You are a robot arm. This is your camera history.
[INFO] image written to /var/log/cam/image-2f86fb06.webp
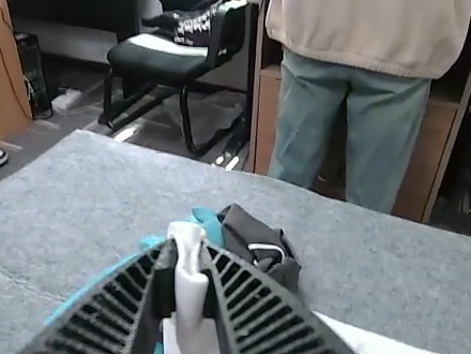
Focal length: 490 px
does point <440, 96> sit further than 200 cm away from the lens no
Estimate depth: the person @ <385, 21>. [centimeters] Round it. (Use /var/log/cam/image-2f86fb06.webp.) roughly 94 cm
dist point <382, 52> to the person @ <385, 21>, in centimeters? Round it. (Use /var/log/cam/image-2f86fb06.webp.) roughly 6 cm
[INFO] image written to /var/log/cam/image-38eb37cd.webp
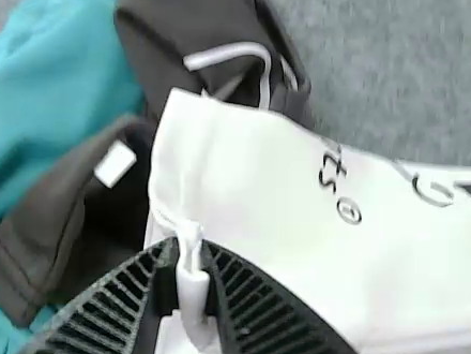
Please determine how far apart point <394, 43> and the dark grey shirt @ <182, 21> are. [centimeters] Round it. roughly 13 cm
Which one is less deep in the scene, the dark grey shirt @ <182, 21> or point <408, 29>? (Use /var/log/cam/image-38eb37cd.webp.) the dark grey shirt @ <182, 21>
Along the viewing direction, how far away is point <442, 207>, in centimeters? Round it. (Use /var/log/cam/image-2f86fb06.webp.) roughly 180 cm
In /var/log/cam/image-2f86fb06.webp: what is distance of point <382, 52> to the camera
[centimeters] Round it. roughly 97 cm
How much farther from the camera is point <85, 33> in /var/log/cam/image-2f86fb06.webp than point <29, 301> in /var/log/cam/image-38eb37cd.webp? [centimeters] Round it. 241 cm
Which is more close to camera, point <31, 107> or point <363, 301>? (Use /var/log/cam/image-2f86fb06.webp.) point <363, 301>
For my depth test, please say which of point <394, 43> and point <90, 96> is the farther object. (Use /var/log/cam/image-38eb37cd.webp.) point <394, 43>
